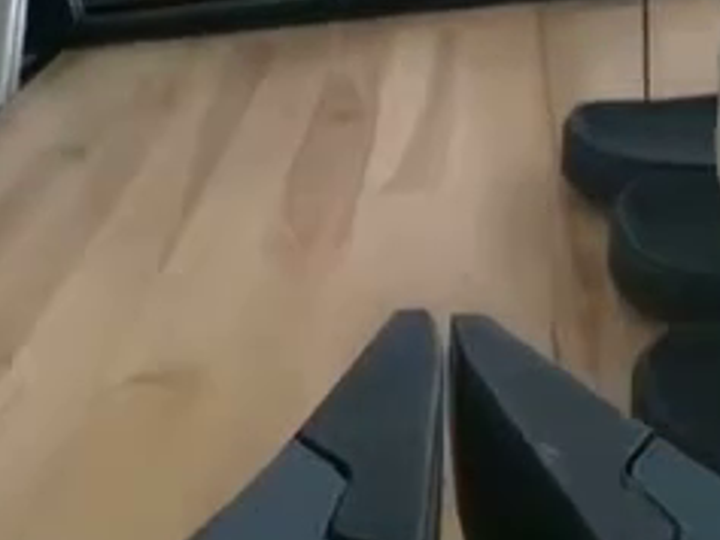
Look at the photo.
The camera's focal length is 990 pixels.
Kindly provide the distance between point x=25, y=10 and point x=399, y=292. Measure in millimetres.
481 mm
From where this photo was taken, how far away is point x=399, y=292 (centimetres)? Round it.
42 cm
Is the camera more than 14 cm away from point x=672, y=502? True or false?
false
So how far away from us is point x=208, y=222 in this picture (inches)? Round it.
20 in
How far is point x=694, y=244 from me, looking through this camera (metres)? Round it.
0.36 m
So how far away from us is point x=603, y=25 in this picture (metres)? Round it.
0.65 m
